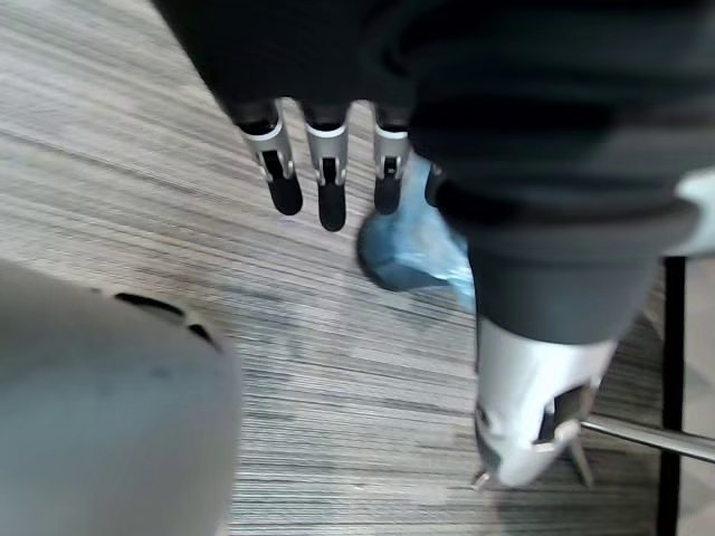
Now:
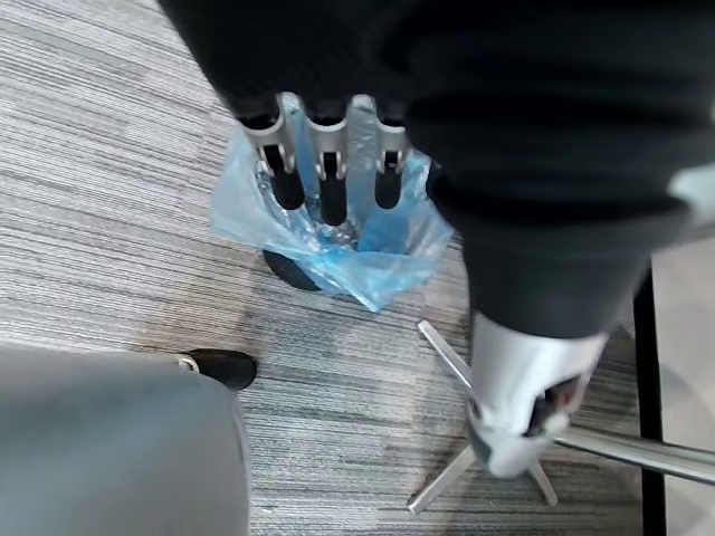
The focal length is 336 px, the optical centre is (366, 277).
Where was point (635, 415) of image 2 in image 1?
[658, 409]
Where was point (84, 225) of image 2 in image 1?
[200, 225]
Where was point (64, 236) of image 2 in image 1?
[183, 236]
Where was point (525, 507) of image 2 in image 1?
[566, 487]
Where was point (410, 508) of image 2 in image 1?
[474, 487]
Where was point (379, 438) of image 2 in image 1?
[450, 426]
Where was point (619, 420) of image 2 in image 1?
[645, 413]
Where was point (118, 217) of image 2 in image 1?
[230, 218]
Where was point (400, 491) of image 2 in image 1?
[466, 473]
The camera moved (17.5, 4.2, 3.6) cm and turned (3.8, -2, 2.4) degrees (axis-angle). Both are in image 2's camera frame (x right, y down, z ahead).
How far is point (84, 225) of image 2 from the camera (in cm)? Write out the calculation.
Match in image 1: (200, 225)
Lens distortion: small
With the camera's turn undone = (200, 225) rotated by (-3.8, 2, -2.4) degrees = (214, 255)
Parallax in x = 214 - 84 = 130 px
Pixels from centre = 214 - 366 = -152 px
Depth = (focal length * move right - pixels from centre * move ahead) / parallax = (336 * 17.5 - (-152) * 3.6) / 130 = (5880 - (-547.2)) / 130 = 6427.2 / 130 = 49.4 cm
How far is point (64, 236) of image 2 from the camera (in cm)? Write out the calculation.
Match in image 1: (183, 236)
Lens distortion: small
With the camera's turn undone = (183, 236) rotated by (-3.8, 2, -2.4) degrees = (198, 266)
Parallax in x = 198 - 64 = 134 px
Pixels from centre = 198 - 366 = -168 px
Depth = (focal length * move right - pixels from centre * move ahead) / parallax = (336 * 17.5 - (-168) * 3.6) / 134 = (5880 - (-604.8)) / 134 = 6484.8 / 134 = 48.4 cm
